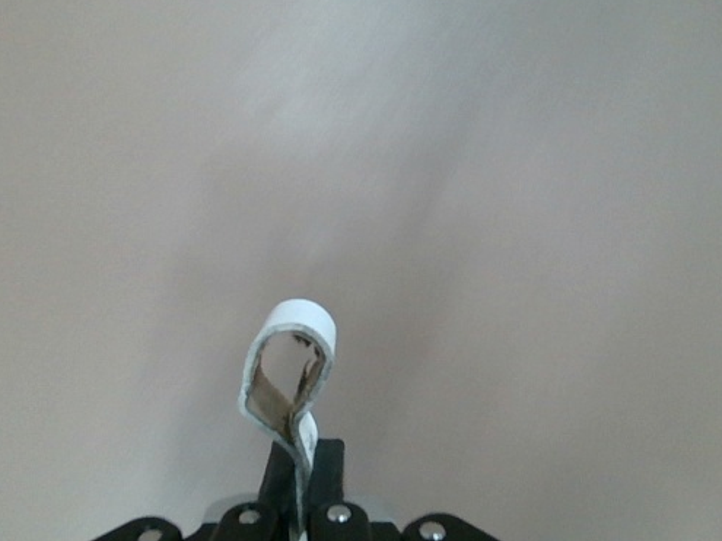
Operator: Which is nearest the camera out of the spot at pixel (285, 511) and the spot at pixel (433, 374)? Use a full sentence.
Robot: Out of the spot at pixel (285, 511) and the spot at pixel (433, 374), closest to the camera is the spot at pixel (285, 511).
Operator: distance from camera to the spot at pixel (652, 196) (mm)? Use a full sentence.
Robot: Relative to the camera, the spot at pixel (652, 196) sits at a depth of 259 millimeters.
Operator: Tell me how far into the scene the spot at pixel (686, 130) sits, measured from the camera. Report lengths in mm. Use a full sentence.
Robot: The depth of the spot at pixel (686, 130) is 253 millimeters.
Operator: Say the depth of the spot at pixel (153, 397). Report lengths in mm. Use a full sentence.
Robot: The z-distance from the camera to the spot at pixel (153, 397) is 272 millimeters.
